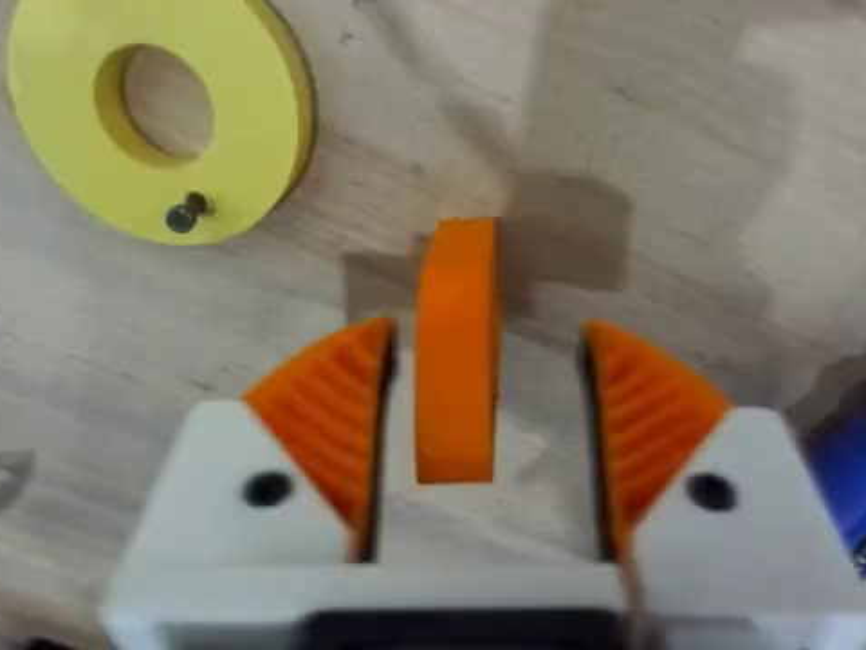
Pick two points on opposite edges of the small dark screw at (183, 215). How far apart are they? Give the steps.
Physical span ≈ 1.5 cm
Edges: (170, 228), (205, 196)
Span in the image = sqrt((205 - 170)^2 + (228 - 196)^2) = 47 px
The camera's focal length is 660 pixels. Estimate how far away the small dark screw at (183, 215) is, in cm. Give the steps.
Depth = focal length * physical span / span in the image = 660 * 1.5 / 47 = 21.1 cm
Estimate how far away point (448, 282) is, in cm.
18.2
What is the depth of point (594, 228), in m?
0.23
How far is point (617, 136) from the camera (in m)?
0.21
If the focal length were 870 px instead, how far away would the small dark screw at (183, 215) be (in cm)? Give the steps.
Depth = focal length * physical span / span in the image = 870 * 1.5 / 47 = 27.8 cm
